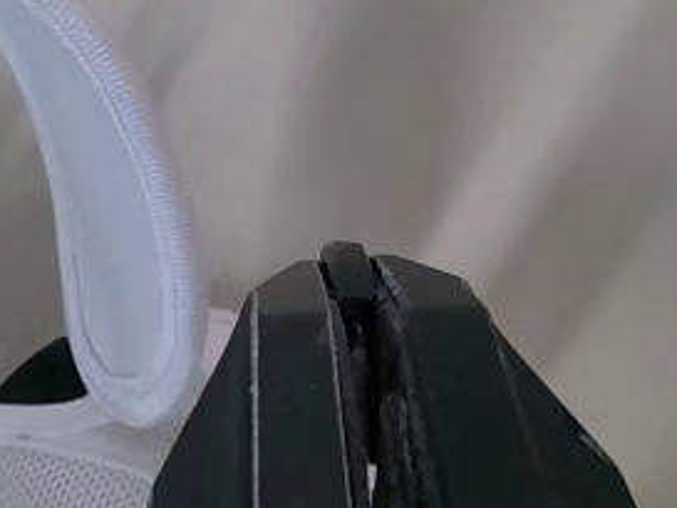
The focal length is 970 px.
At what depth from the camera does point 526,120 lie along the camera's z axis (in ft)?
0.547

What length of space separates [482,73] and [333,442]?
11.7 cm

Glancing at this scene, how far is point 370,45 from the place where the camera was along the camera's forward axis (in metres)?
0.194

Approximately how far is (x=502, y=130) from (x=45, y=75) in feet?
0.275

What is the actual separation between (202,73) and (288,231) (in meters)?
0.052

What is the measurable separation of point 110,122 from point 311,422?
53 mm

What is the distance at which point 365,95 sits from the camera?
0.627ft

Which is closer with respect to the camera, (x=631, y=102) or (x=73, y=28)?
(x=73, y=28)

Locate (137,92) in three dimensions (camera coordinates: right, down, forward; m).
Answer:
(-0.023, -0.018, 0.109)

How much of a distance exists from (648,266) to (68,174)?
0.085 m

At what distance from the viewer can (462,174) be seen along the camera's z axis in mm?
173

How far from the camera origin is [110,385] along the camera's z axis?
0.131 metres

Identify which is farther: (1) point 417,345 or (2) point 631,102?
(2) point 631,102

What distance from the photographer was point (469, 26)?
0.586ft

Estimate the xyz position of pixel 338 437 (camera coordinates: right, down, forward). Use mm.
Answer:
(0, 13, 70)

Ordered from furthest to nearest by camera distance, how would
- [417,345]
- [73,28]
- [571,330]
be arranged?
1. [571,330]
2. [73,28]
3. [417,345]

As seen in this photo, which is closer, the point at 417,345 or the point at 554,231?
the point at 417,345

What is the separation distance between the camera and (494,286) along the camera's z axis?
0.164 meters

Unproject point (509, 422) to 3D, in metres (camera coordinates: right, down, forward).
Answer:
(0.012, 0.012, 0.072)

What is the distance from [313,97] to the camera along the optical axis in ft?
0.657

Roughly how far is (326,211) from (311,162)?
0.039ft

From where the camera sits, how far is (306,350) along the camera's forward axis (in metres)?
0.079

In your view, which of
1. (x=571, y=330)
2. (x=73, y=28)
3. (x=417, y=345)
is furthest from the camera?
(x=571, y=330)
